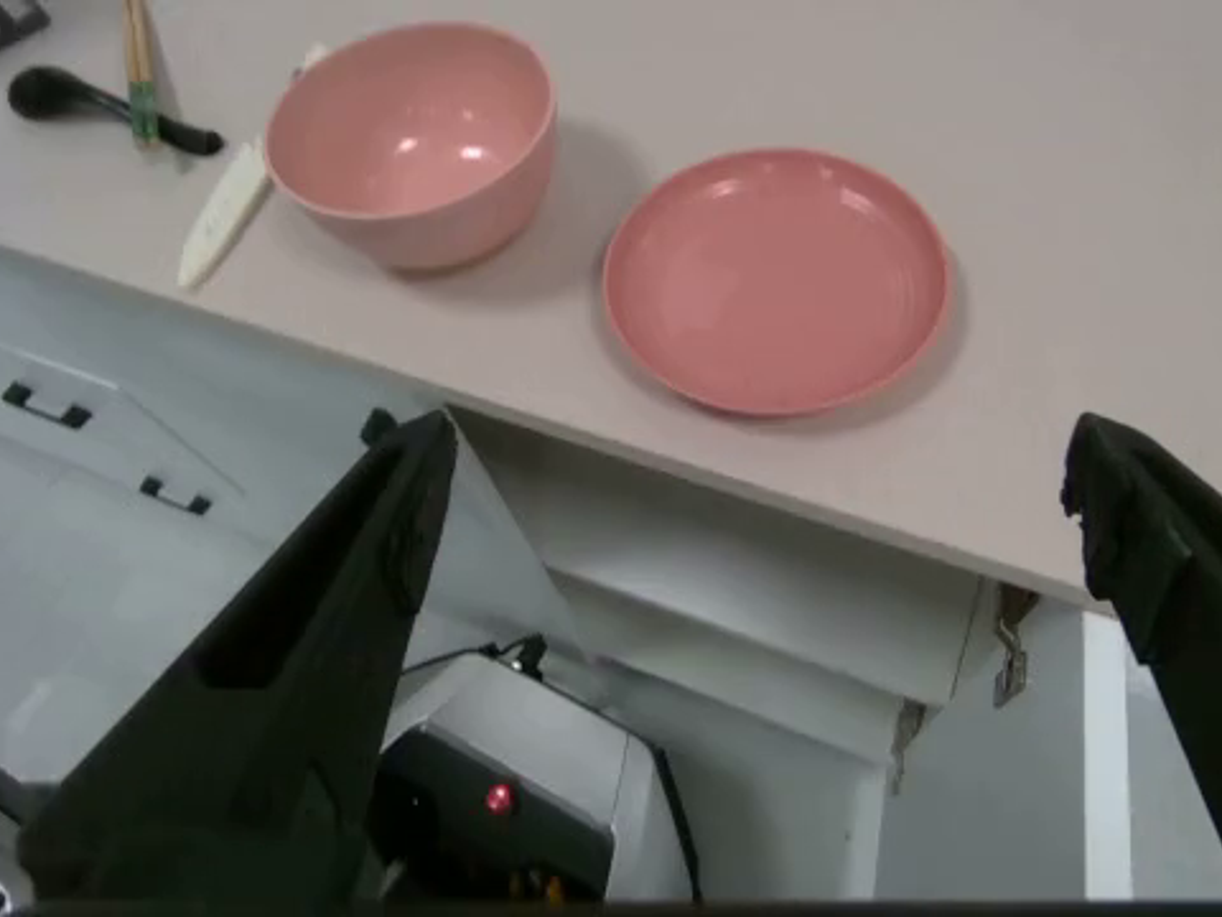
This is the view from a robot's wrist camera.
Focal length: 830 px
- Does the plate fit in 30 cm of space side to side?
A: Yes
B: No
- A: Yes
- The bowl near [411, 131] from the white knife near [240, 189], distance?
A: 36.1 cm
B: 20.1 cm
C: 11.2 cm
D: 65.0 cm
- C: 11.2 cm
- For this image, determine the depth of the plate.
A: 62.4 cm
B: 42.8 cm
- B: 42.8 cm
- So how far away from us is the white knife in this picture?
A: 48.1 cm
B: 23.3 cm
- A: 48.1 cm
